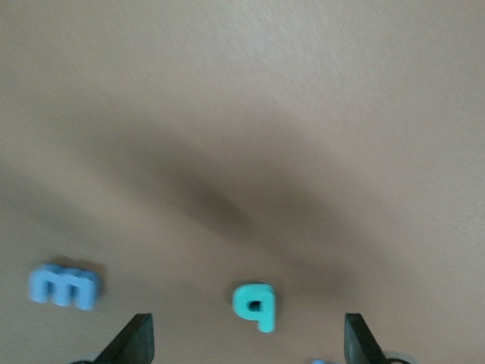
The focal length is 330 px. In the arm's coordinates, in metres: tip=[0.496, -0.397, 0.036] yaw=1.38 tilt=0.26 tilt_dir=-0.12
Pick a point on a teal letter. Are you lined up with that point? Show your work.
Teal letter: at (254, 306)
Where the gripper would land: (252, 268)
Error right in the picture ~ 0.000 m
Error up in the picture ~ -0.027 m
Picture right, in the arm's axes = (cos(yaw), sin(yaw)) = (cos(1.38), sin(1.38)) = (0.190, 0.982)
Picture up, in the arm's axes = (-sin(yaw), cos(yaw)) = (-0.982, 0.190)
Move = error right * picture right + error up * picture up = 0.000 * (0.190, 0.982) + (-0.027) * (-0.982, 0.190) = (0.027, -0.005) m
Target = tip + move = (0.496, -0.397) + (0.027, -0.005) = (0.523, -0.402) m
Length of the move = sqrt(0.027**2 + (-0.005)**2) = 0.027 m
Lined up (within 0.02 m)? 0.027 >= 0.02, so no
